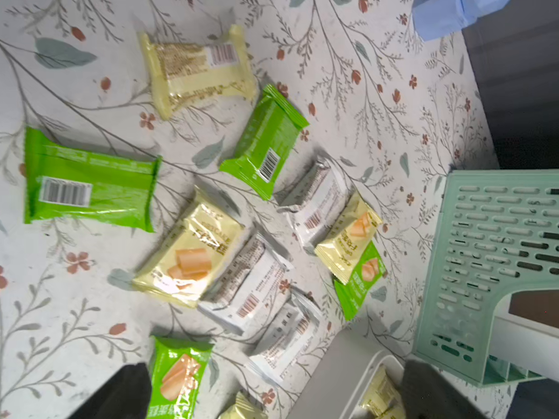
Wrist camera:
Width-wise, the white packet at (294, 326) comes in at 40 mm.
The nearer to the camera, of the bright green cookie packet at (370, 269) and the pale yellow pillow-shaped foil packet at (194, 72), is the pale yellow pillow-shaped foil packet.
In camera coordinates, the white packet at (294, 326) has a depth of 293 mm.
